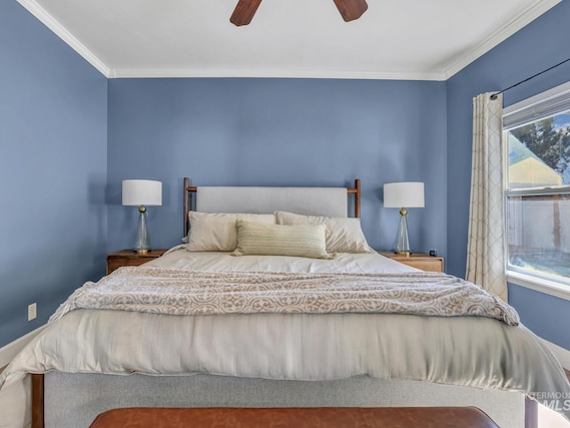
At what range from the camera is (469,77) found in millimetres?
3110

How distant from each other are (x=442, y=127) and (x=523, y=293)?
74.1 inches

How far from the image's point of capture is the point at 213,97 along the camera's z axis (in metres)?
3.33

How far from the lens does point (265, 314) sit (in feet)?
3.85

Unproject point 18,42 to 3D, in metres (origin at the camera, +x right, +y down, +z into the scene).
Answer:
(-1.95, -1.25, 2.12)

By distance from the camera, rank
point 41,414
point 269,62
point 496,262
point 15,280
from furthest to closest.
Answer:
1. point 269,62
2. point 496,262
3. point 15,280
4. point 41,414

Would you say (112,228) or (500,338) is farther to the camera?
(112,228)

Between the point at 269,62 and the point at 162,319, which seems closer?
the point at 162,319

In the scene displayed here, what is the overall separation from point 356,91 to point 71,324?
3.33 metres

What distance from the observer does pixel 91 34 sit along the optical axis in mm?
2626

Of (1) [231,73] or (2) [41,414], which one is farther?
(1) [231,73]

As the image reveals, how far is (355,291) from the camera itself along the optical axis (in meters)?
1.37

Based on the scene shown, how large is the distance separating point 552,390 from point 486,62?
9.46 ft

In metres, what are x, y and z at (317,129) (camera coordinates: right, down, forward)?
(0.36, -0.95, 3.39)

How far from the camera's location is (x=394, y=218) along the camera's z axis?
11.3ft

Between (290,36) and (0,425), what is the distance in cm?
307

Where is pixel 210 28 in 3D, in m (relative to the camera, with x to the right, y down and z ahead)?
(-0.65, -1.60, 2.56)

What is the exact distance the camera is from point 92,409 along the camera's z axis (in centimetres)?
115

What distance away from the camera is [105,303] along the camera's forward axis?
1179mm

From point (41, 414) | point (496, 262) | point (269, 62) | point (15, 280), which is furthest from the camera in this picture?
point (269, 62)

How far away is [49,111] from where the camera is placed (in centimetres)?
242

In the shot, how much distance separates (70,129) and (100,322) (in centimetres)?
233

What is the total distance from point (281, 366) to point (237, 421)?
263mm
